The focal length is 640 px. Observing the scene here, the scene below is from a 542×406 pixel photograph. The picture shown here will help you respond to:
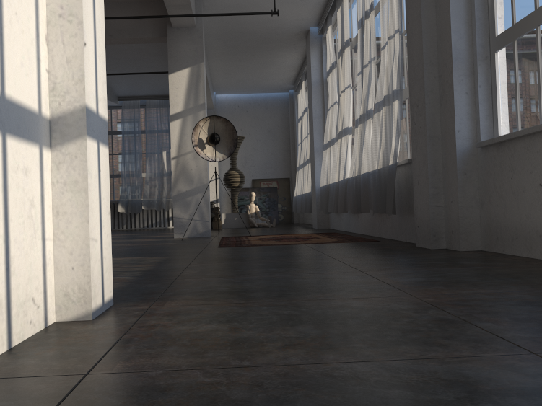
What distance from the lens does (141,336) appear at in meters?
2.00

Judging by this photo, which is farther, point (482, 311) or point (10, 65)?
point (482, 311)

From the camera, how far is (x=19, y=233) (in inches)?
78.6

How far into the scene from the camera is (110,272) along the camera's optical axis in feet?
8.94

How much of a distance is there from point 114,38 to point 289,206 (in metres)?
9.72

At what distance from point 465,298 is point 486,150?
9.01 feet

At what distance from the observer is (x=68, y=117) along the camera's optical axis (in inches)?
93.1

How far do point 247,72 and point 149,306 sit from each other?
1423 centimetres

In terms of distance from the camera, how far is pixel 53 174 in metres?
2.36

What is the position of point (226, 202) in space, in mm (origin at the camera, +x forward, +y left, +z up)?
(19374, 1359, 23)

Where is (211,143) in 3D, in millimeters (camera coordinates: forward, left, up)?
(9937, 924, 934)

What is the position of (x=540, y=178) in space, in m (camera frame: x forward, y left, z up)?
(4.16, -1.74, 0.16)

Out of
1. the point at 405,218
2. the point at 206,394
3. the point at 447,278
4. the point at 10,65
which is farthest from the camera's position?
the point at 405,218

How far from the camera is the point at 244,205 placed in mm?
19171

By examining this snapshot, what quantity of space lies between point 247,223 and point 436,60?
10.7 metres

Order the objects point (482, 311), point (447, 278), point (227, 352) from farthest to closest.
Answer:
1. point (447, 278)
2. point (482, 311)
3. point (227, 352)

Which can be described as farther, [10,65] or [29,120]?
[29,120]

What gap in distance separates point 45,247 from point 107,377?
0.90 m

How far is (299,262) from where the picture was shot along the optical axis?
4.67 meters

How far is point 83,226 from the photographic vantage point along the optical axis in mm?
2361

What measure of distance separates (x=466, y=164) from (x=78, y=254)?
3.70 meters

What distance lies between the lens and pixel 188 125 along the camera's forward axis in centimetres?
1047

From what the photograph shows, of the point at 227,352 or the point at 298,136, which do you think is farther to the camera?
the point at 298,136
